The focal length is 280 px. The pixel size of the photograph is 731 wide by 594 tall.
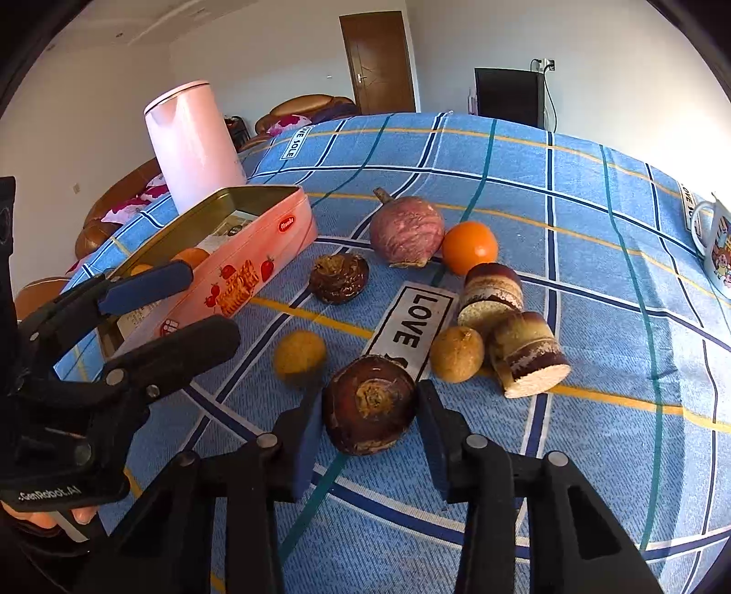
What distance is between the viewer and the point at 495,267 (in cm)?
13.2

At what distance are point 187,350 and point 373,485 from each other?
88 millimetres

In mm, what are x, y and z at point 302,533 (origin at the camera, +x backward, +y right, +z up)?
(-88, -28, -91)

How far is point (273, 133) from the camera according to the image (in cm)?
276.6

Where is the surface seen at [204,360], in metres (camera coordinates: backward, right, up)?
(-0.084, -0.057, -0.016)

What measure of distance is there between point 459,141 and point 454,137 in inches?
0.44

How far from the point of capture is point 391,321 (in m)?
0.158

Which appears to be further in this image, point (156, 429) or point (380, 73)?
point (380, 73)

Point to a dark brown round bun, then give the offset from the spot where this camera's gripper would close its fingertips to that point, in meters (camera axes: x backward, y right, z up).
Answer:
(370, 404), offset (0.026, -0.001, 0.003)

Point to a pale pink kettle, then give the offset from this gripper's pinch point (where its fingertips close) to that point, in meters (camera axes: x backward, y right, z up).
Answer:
(194, 146), offset (-0.172, -0.260, 0.287)

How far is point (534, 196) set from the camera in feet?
0.780

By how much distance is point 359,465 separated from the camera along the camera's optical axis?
0.107m

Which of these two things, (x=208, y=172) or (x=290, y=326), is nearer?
(x=290, y=326)

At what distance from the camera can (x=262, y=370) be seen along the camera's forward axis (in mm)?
148

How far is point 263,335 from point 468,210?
0.199 metres

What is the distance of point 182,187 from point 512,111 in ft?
5.627

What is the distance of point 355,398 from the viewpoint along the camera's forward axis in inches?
4.08

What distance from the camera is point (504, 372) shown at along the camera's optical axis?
10.7cm

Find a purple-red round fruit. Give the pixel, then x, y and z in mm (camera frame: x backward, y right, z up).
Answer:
(406, 237), at (-159, 22, 45)

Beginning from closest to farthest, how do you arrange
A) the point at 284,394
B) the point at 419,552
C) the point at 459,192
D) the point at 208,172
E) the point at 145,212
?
1. the point at 419,552
2. the point at 284,394
3. the point at 459,192
4. the point at 208,172
5. the point at 145,212
